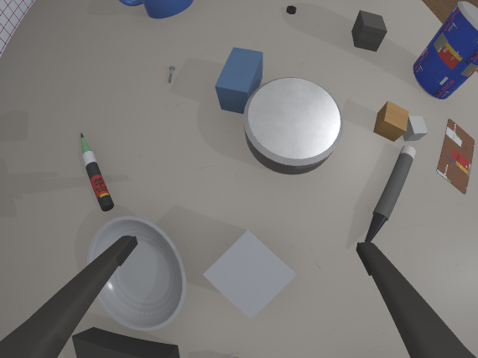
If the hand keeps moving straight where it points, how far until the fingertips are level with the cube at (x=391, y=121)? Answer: 0.129 m
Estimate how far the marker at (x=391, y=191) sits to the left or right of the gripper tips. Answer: 0.121 m right
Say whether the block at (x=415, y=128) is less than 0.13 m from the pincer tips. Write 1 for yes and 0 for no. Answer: 0
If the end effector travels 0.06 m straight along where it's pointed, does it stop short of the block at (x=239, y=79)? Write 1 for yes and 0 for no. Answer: 1
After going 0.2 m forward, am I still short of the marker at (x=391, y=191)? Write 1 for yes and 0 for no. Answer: 0
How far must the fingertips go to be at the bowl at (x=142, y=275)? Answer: 0.146 m
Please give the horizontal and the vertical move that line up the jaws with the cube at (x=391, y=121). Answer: 0.128 m right, then 0.037 m up
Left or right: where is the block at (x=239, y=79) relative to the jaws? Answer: left
